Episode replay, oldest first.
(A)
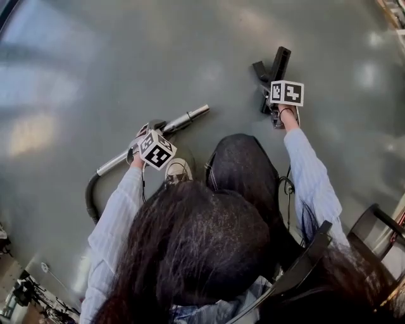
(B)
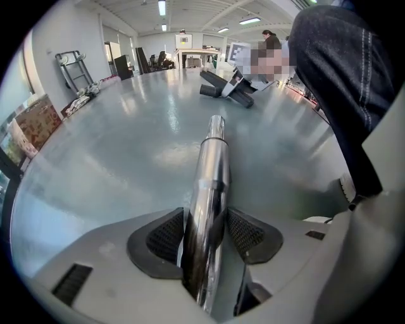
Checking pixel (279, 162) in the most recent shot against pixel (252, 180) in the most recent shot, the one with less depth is pixel (252, 180) in the most recent shot.
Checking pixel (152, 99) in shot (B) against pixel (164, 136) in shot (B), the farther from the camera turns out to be pixel (152, 99) in shot (B).
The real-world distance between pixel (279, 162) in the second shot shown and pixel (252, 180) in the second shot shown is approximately 9 centimetres.
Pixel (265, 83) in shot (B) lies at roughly 20 centimetres from the camera.
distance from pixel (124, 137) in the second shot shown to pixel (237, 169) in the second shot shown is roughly 27 centimetres
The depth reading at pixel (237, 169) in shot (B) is 16 centimetres.
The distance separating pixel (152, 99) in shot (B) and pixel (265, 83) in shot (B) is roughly 42 centimetres.
